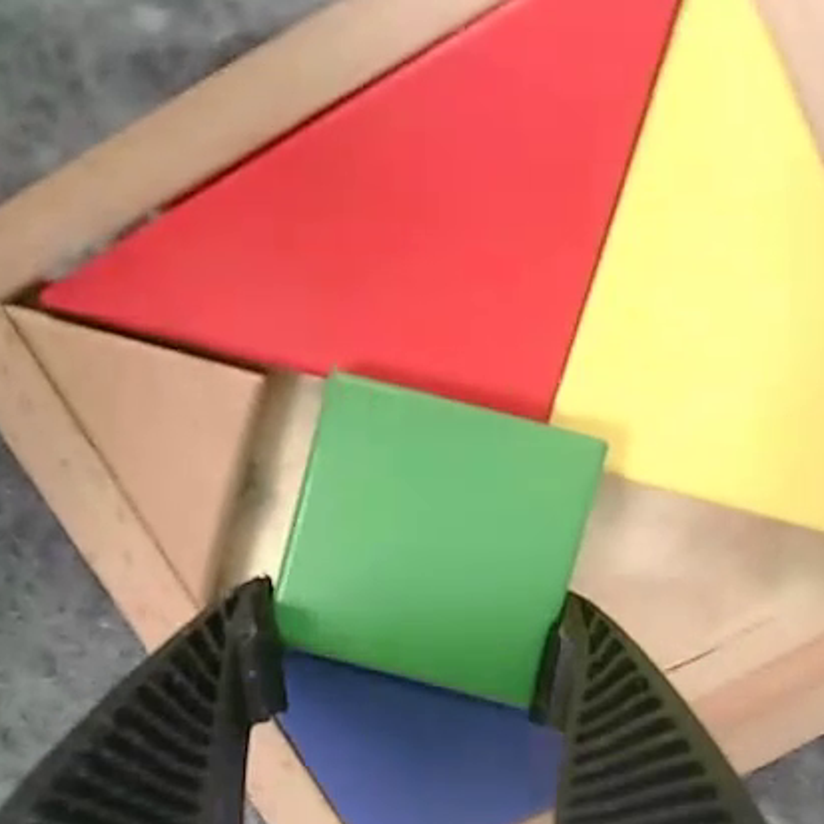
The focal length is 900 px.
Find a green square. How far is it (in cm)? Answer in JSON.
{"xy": [437, 533], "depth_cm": 11.6}
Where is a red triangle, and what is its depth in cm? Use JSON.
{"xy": [402, 220], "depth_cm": 11.8}
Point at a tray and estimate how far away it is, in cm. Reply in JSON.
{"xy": [160, 184], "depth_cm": 11.9}
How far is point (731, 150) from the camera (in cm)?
11.7
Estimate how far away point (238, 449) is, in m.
0.123
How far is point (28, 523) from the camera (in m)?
0.132
